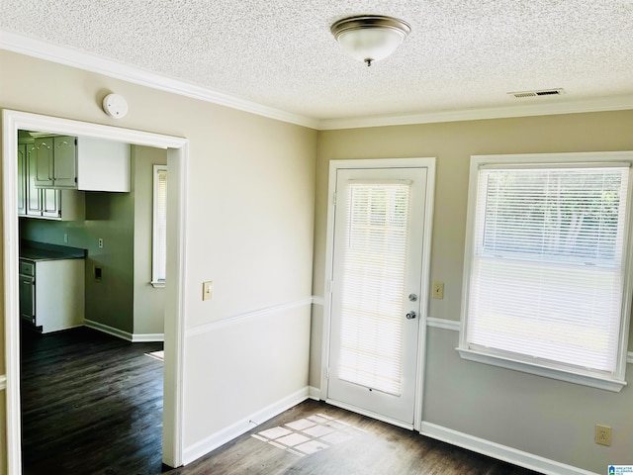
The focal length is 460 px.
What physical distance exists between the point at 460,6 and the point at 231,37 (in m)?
0.94

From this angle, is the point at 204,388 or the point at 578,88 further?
the point at 204,388

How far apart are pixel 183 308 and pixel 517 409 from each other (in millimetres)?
2347

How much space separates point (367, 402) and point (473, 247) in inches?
61.6

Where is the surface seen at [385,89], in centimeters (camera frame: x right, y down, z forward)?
(42, -90, 279)

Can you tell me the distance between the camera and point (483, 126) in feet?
10.6

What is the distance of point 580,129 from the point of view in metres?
2.89

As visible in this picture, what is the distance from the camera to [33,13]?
178cm

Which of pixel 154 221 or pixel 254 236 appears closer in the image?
pixel 254 236

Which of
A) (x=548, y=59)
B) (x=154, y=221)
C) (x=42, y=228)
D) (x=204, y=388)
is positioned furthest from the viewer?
(x=42, y=228)

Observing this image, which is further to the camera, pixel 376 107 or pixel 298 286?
pixel 298 286

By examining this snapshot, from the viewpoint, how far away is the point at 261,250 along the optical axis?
354 centimetres

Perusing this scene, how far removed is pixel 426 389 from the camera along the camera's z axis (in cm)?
353

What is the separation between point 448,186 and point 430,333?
43.8 inches

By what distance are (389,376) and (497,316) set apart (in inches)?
39.8

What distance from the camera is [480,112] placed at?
321 cm

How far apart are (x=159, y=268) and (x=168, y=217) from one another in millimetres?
2649

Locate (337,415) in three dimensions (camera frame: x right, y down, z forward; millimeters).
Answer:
(176, 1472, 3824)

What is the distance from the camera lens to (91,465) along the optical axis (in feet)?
9.73

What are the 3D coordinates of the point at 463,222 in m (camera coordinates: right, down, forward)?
(1.06, -0.11, 3.32)

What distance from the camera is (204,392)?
315 centimetres

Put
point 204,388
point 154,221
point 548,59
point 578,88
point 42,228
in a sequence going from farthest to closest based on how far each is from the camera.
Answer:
point 42,228 → point 154,221 → point 204,388 → point 578,88 → point 548,59

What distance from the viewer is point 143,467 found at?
2.96 metres
